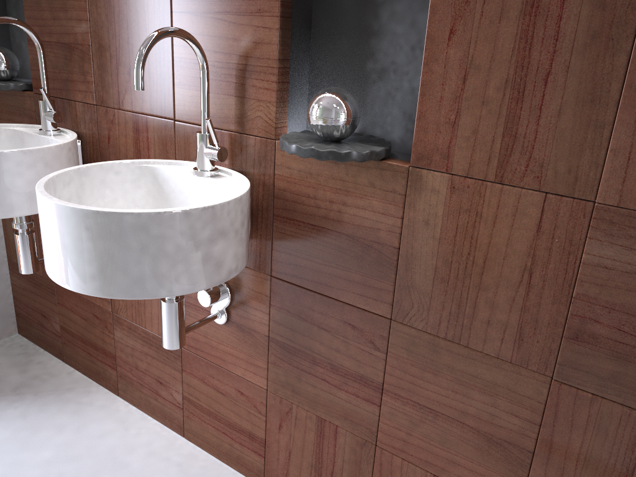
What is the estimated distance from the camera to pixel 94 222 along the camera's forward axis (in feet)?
3.10

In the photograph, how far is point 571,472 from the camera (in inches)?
38.3

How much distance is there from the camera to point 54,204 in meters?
0.96

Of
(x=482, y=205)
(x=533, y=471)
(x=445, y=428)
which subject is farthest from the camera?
(x=445, y=428)

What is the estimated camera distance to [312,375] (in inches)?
50.7

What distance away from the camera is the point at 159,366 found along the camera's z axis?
1.65 meters

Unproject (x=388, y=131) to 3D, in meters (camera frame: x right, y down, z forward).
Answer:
(0.15, -0.22, 1.15)

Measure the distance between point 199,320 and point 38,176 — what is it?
0.54 m

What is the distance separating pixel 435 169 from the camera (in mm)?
982

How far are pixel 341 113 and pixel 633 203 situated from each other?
0.50 m

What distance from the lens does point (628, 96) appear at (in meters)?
0.78

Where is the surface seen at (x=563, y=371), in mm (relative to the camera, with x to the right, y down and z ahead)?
(416, 226, 936)

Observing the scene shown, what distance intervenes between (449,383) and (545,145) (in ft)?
1.61

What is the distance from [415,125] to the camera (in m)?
0.98

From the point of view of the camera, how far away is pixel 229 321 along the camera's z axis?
1.41m

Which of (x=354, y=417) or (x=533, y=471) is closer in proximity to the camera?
(x=533, y=471)

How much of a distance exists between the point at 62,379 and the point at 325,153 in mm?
1435

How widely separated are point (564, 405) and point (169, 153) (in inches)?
40.7

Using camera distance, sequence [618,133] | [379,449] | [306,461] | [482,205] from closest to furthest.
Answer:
[618,133]
[482,205]
[379,449]
[306,461]

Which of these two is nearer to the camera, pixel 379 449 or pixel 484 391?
pixel 484 391

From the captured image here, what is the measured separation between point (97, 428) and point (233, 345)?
0.61m

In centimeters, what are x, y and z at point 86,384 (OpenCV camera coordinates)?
(-79, 50, 189)

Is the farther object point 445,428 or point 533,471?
point 445,428
